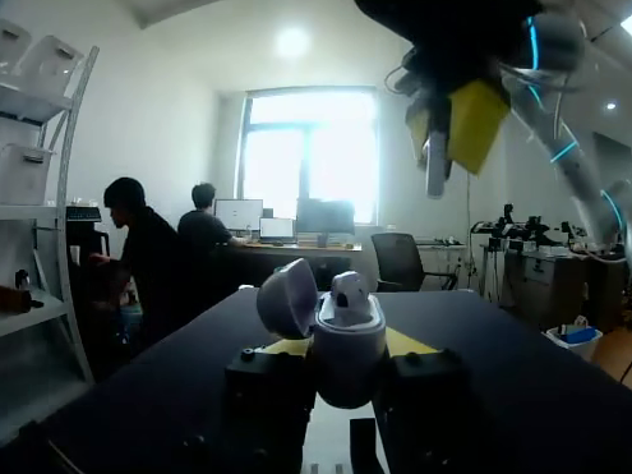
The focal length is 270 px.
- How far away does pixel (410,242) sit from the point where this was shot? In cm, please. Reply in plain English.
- Estimated at 199 cm.
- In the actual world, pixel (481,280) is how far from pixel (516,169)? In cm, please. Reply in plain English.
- I get 135 cm.
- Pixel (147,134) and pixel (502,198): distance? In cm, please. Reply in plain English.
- Straight line: 378 cm.
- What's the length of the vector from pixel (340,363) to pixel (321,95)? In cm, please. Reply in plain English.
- Roughly 337 cm.
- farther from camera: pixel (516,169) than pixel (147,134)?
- Yes
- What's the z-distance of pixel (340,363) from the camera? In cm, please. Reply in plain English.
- About 8 cm from the camera.
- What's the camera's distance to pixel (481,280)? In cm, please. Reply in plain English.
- 231 cm, roughly.
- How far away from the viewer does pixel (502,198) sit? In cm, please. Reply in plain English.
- About 258 cm.
